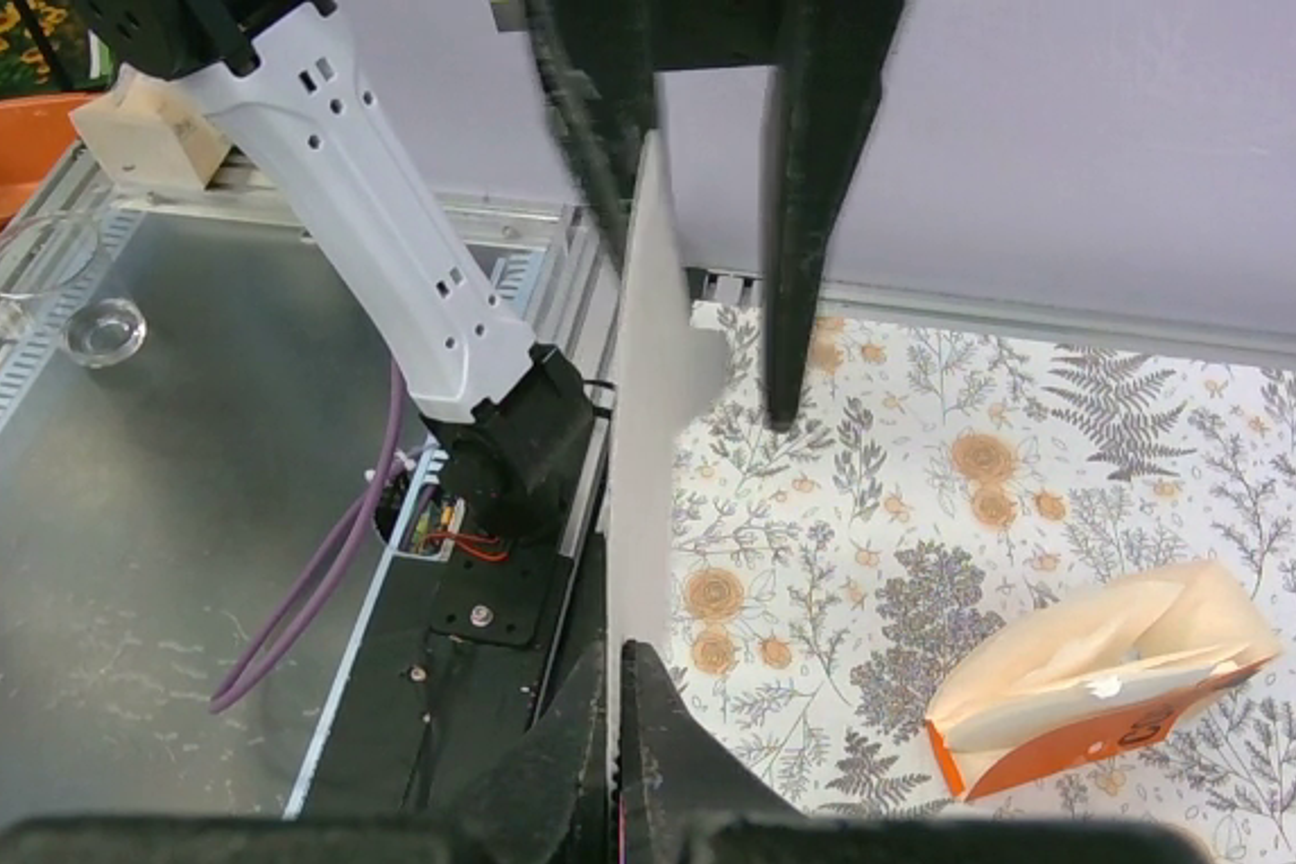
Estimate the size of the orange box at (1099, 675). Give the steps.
Real span ≈ 17.8 cm
Opposite edges: (929, 742), (1258, 613)
Span in the image = sqrt((1258 - 929)^2 + (742 - 613)^2) = 353 px
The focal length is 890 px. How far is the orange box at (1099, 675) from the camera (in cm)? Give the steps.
Distance = focal length * real span / span in the image = 890 * 17.8 / 353 = 44.9 cm
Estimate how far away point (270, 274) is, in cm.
75.1
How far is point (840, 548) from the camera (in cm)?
59.6
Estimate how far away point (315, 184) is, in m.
0.385
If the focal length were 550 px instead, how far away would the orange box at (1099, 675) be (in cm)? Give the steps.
Distance = focal length * real span / span in the image = 550 * 17.8 / 353 = 27.7 cm
